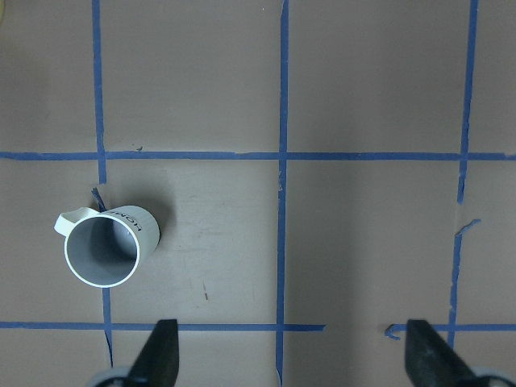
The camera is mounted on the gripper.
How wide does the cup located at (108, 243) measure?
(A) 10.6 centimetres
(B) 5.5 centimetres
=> (A) 10.6 centimetres
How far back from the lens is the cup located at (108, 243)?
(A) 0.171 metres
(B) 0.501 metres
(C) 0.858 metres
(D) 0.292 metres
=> (B) 0.501 metres
